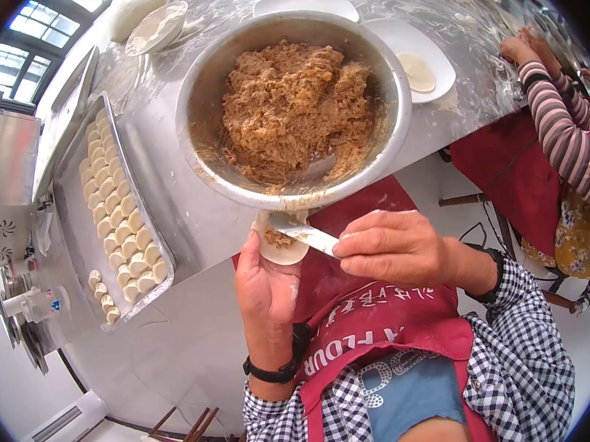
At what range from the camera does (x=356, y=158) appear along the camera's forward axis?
0.266 metres

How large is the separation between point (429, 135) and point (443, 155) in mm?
632

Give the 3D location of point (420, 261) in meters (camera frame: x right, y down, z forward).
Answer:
(0.099, 0.031, 0.156)

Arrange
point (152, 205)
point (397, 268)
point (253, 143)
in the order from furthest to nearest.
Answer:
point (152, 205) → point (253, 143) → point (397, 268)

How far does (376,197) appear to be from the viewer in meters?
0.389

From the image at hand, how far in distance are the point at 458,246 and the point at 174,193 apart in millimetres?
412

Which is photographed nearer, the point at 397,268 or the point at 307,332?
the point at 397,268

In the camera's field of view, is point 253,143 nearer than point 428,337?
No

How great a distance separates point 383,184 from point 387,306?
0.235m

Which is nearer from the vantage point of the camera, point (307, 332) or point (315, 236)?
point (315, 236)

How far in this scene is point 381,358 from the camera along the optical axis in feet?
0.696

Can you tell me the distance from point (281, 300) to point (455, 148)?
2.232ft

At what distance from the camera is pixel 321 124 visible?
0.909ft

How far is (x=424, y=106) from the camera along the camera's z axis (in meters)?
0.280

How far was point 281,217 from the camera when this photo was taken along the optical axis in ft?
0.834

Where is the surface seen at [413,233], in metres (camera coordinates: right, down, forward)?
(0.097, 0.010, 0.167)

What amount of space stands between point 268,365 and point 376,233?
0.194 meters

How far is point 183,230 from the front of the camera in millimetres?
338

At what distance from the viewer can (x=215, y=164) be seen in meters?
0.256

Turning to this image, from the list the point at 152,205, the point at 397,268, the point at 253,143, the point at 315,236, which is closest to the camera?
the point at 397,268

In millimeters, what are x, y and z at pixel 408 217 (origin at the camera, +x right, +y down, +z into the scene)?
(98, -4, 178)

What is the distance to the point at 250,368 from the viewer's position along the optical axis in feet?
0.765

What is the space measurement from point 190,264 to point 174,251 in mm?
42
